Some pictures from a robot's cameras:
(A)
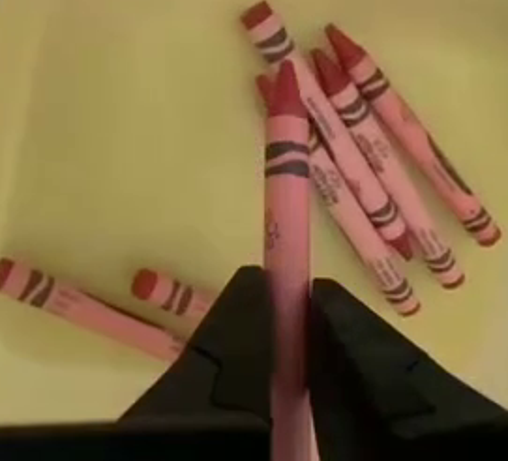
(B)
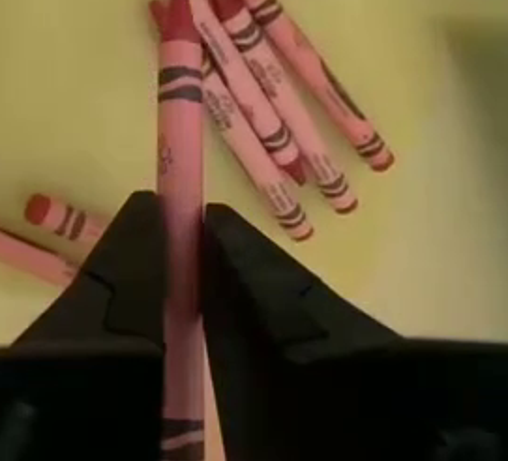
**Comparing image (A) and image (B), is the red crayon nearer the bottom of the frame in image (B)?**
no

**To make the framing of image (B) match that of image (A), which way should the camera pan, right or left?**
left

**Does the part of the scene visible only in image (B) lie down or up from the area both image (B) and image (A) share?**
down

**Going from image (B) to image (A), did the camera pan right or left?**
left

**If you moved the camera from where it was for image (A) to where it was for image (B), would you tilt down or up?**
down

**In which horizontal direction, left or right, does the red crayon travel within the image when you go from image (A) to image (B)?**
left

